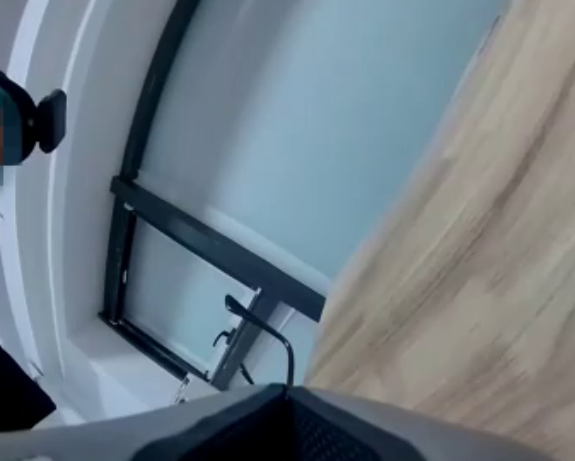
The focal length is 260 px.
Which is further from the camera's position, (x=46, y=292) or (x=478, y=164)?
(x=46, y=292)

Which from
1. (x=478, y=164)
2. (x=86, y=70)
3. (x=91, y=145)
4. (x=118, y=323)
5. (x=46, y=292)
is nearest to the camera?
(x=478, y=164)

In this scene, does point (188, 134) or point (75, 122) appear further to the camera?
point (188, 134)

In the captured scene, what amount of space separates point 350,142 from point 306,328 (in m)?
0.812

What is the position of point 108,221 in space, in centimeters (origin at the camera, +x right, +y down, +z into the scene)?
(-96.8, -6.9, 122.8)

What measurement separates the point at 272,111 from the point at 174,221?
61.7 centimetres

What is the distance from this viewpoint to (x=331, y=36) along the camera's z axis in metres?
0.848

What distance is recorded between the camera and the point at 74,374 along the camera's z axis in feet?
4.451

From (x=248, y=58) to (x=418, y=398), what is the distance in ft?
3.812

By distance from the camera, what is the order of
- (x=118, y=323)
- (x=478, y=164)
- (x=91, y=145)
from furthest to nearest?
(x=118, y=323), (x=91, y=145), (x=478, y=164)

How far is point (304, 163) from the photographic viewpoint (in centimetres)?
98.9

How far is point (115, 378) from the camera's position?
1.210 metres

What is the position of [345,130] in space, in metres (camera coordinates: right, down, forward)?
(0.213, -0.370, 0.921)

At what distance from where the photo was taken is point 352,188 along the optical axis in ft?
3.163

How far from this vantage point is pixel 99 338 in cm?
134.6

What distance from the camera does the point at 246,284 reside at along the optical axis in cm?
108.9

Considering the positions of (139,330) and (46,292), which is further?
(139,330)

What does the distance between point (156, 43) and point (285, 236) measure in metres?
1.034

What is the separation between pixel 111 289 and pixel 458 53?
6.792 ft

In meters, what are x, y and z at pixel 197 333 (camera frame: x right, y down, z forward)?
(-0.528, 0.595, 1.368)

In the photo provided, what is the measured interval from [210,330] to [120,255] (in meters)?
0.665

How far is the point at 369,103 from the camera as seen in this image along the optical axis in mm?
876

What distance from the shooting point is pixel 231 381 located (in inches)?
52.35
